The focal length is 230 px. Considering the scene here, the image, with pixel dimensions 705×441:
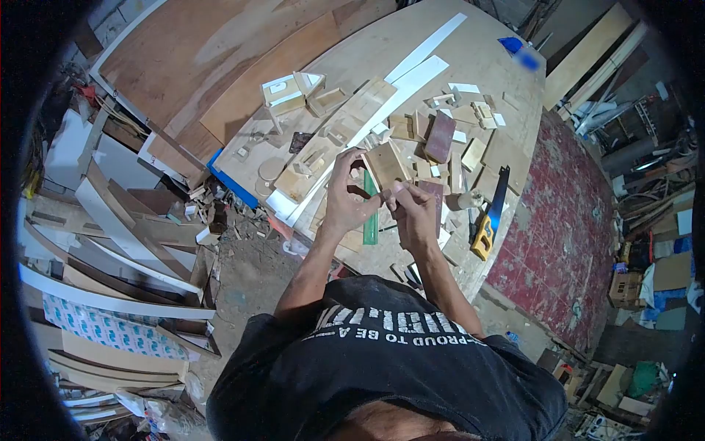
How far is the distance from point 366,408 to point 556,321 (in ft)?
8.12

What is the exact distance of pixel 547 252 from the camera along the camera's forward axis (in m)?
1.55

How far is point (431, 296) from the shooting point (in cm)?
39.5

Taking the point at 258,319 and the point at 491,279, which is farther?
the point at 491,279

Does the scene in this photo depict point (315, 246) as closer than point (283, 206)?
Yes

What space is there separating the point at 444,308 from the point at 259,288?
4.424 ft

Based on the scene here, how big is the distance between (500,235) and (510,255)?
0.90 metres

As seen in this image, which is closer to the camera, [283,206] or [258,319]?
[258,319]

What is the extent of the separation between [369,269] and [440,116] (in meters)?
0.66

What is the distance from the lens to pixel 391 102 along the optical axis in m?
0.80

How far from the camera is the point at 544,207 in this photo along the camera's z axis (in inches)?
62.96

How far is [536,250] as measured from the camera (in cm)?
152.8

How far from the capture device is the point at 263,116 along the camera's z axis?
0.74 metres

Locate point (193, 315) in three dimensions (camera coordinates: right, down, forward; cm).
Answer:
(-126.5, 64.4, 121.5)

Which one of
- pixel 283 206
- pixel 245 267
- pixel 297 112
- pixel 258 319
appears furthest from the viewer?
pixel 245 267

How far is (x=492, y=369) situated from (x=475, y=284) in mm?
663

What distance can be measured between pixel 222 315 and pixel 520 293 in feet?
7.56

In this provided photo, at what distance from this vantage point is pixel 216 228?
4.378ft

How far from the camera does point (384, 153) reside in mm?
348

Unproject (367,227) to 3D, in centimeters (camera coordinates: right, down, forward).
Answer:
(0.8, -0.1, 75.5)

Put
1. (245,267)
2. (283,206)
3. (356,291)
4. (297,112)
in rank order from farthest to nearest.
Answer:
(245,267), (297,112), (283,206), (356,291)

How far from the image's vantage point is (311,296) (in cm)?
38.9

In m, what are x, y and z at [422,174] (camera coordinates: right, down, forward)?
(0.210, -0.194, 0.785)
